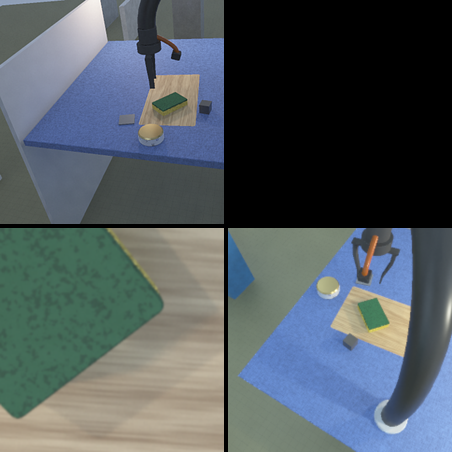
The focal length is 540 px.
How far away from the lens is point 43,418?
0.238 meters

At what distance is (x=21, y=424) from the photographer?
0.784ft

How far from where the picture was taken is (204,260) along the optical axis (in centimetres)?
21.8

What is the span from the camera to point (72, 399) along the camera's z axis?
23.6cm

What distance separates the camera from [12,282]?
19.1cm

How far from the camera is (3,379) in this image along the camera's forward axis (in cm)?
20.3

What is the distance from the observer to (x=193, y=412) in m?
0.240

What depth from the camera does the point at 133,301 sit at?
195 mm
